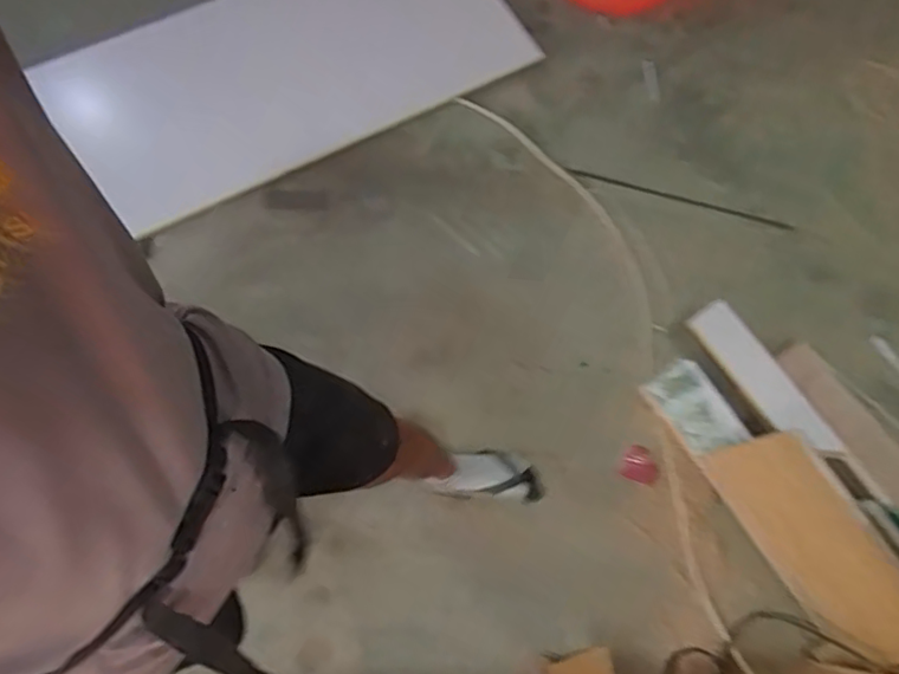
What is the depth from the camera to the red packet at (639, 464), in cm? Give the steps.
Edges: (639, 444), (639, 483)
Real span across the line of sight ≈ 8.7 cm
Apparent span = 483 − 444 = 39 px
Focal length ≈ 670 px
Distance from the camera = focal length × real span / apparent span = 670 × 8.7 / 39 = 149.5 cm
